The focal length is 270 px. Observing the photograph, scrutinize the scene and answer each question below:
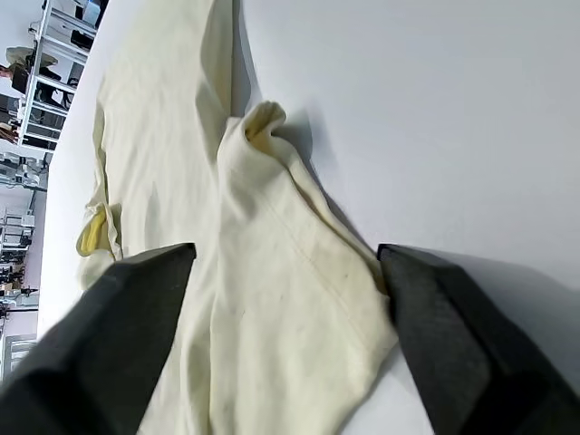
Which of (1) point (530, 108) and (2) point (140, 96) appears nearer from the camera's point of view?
(1) point (530, 108)

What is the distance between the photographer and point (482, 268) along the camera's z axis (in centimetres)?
7.9

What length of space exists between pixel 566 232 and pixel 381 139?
59mm

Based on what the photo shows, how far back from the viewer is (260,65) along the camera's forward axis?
15.2cm

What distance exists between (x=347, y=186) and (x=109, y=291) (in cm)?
8.3

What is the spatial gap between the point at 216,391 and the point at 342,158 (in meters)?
0.13

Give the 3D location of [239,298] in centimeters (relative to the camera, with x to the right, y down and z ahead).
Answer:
(-2.6, 3.3, 13.7)

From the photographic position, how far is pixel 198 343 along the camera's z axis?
159mm

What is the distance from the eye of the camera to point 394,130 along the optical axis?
9.7 centimetres

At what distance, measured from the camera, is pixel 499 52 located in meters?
0.08

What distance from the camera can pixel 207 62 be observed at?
168 mm

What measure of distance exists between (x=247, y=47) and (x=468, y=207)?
15.2cm

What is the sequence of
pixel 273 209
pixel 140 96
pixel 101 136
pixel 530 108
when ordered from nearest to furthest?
pixel 530 108 < pixel 273 209 < pixel 140 96 < pixel 101 136

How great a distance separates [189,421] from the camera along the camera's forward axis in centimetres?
15.0

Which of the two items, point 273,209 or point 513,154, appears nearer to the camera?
point 513,154

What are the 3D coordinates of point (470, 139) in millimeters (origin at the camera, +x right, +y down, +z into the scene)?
(53, -28, 82)

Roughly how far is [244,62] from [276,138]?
0.240 feet

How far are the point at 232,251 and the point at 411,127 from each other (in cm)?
9.6

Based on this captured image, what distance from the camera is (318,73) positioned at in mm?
120

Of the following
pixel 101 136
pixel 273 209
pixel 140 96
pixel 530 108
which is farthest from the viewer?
pixel 101 136

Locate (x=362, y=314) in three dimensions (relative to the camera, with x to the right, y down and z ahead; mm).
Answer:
(24, 27, 93)

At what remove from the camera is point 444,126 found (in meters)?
0.09
